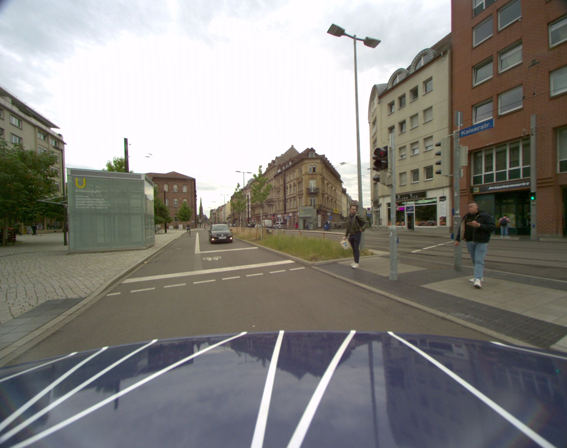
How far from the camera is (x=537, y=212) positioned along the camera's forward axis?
48.7 feet

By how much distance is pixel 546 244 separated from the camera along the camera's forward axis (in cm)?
1268

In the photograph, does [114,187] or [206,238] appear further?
[206,238]

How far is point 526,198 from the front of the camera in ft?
55.9

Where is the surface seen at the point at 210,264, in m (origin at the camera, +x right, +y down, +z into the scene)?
(-3.04, 1.66, 8.75)

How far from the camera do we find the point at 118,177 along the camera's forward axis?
37.9 ft

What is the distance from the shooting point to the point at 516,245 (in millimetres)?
12448

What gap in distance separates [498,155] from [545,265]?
61.3 ft

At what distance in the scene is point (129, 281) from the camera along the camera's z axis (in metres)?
6.48

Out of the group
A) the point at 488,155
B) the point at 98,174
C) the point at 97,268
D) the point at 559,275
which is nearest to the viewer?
the point at 559,275

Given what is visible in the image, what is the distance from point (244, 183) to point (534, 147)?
2712 cm

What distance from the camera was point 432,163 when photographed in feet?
69.6

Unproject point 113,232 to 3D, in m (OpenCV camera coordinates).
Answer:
(-9.32, 0.46, 11.52)

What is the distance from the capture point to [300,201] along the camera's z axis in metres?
49.4

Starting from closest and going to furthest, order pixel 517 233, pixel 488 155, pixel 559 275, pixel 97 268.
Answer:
pixel 559 275, pixel 97 268, pixel 517 233, pixel 488 155

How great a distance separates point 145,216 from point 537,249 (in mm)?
20872

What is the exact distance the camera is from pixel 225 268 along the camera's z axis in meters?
7.80

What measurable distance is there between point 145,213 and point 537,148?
2599cm

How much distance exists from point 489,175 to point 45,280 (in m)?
27.4

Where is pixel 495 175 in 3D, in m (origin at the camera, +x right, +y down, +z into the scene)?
(17.22, -3.90, 17.33)

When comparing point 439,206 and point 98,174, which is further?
point 439,206

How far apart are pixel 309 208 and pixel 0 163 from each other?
116ft

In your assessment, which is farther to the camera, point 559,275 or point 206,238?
point 206,238
